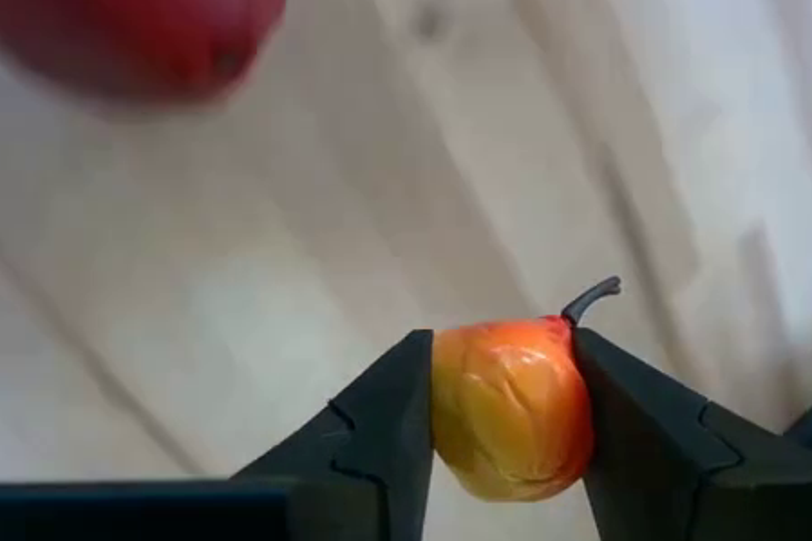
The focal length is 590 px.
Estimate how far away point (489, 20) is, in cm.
14.3
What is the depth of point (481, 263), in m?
0.160
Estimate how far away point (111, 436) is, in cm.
13.2
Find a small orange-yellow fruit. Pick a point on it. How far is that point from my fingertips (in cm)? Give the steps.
Where the fingertips would meet: at (511, 363), depth: about 10.9 cm
Small orange-yellow fruit: at (503, 411), depth: about 8.4 cm
Ahead = object depth - fingertip depth = 8.4 - 10.9 = -2.5 cm
Right of the fingertips: about -0.4 cm
Down from the fingertips: about 0.3 cm
Distance = sqrt(ahead^2 + right^2 + down^2) = sqrt((-2.5)^2 + (-0.4)^2 + 0.3^2) = 2.5 cm
